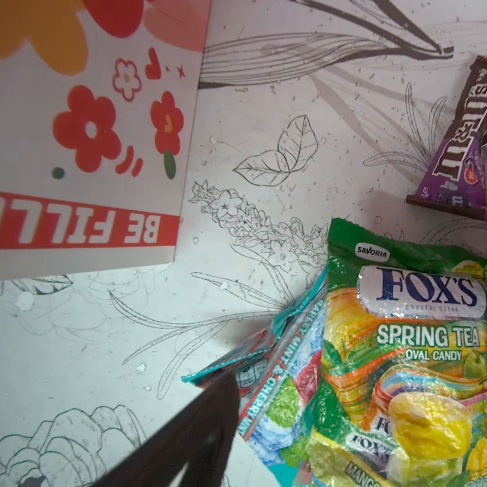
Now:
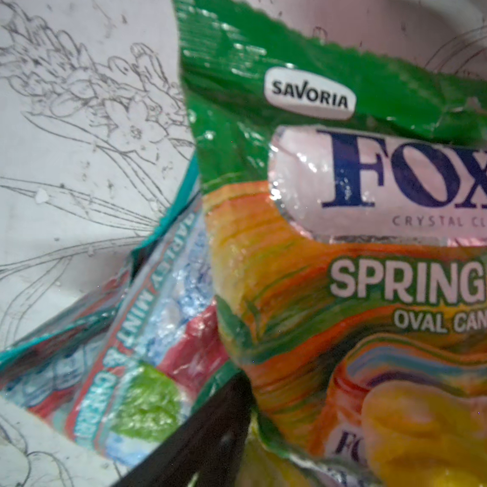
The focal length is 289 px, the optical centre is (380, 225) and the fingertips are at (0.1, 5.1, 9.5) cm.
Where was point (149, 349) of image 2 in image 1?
[293, 367]
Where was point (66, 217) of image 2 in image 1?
[233, 298]
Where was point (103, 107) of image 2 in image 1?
[270, 243]
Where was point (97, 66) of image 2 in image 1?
[272, 225]
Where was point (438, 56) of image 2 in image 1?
[432, 232]
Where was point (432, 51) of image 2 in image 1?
[429, 229]
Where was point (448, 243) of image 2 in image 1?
[429, 318]
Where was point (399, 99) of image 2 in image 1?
[407, 255]
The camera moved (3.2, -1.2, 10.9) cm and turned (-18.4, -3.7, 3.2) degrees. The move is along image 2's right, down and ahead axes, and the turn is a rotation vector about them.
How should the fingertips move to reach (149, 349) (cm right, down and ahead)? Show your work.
Same point in image 1: (293, 367)
Lens distortion: small
With the camera's turn undone = (293, 367) rotated by (18.4, 3.7, -3.2) degrees = (325, 267)
Disparity in x = 325 - 149 = 176 px
Pixels from centre = 325 - 380 = -55 px
Depth = (focal length × move right - pixels from centre × move ahead) / disparity = (289 × 3.2 - (-55) × 10.9) / 176 = (924.8 - (-599.5)) / 176 = 1524.3 / 176 = 8.7 cm
Right of the camera ≈ -6.9 cm
Down from the camera ≈ 3.5 cm
From the fingertips = (right, down, depth) - fingertips = (-6.9, 3.5, 8.7) - (0.1, 5.1, 9.5) = (-7.0, -1.6, -0.8) cm
Between the fingers? no
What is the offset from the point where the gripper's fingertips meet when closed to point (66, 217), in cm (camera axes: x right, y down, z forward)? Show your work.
Same point in image 1: (233, 298)
Lens distortion: small
With the camera's turn undone = (233, 298) rotated by (18.4, 3.7, -3.2) degrees = (261, 210)
Disparity in x = 261 - 66 = 195 px
Pixels from centre = 261 - 380 = -119 px
Depth = (focal length × move right - pixels from centre × move ahead) / disparity = (289 × 3.2 - (-119) × 10.9) / 195 = (924.8 - (-1297.1)) / 195 = 2221.9 / 195 = 11.4 cm
Right of the camera = (x - centre x) × depth / focal length = (66 - 380) × 11.4 / 289 = -12.4 cm
Down from the camera = (y - centre y) × depth / focal length = (217 - 225) × 11.4 / 289 = -0.3 cm
From the fingertips = (right, down, depth) - fingertips = (-12.4, -0.3, 11.4) - (0.1, 5.1, 9.5) = (-12.5, -5.4, 1.9) cm
Between the fingers? no
